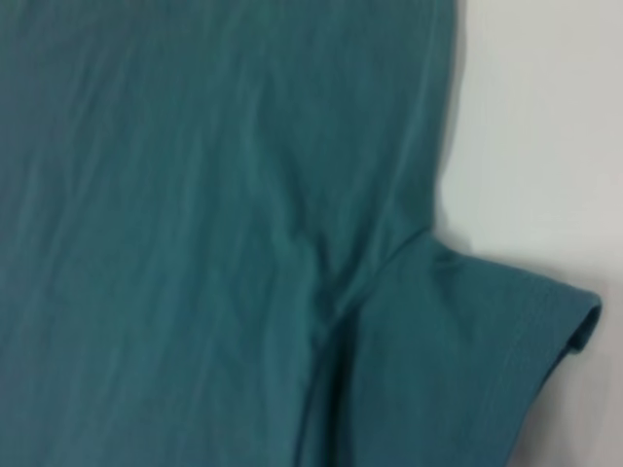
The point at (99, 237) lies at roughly 35.4 cm from the camera.
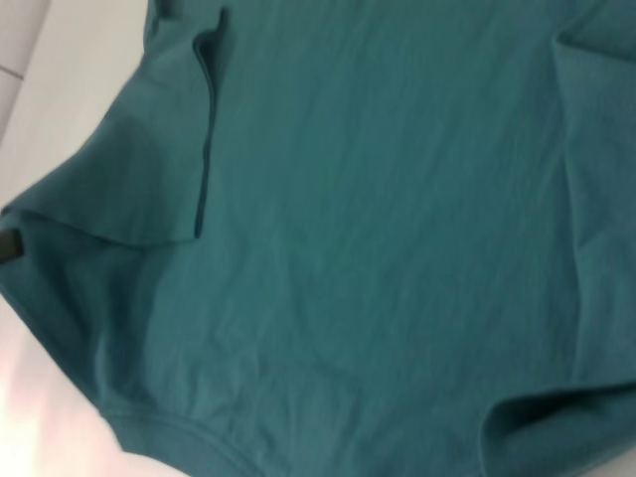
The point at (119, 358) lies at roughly 41.2 cm from the camera.
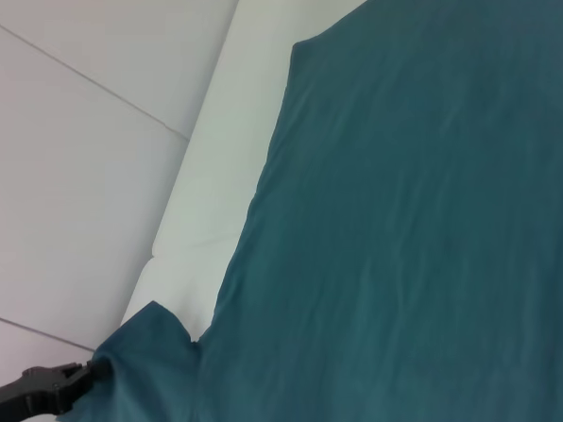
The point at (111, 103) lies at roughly 94.6 cm from the camera.
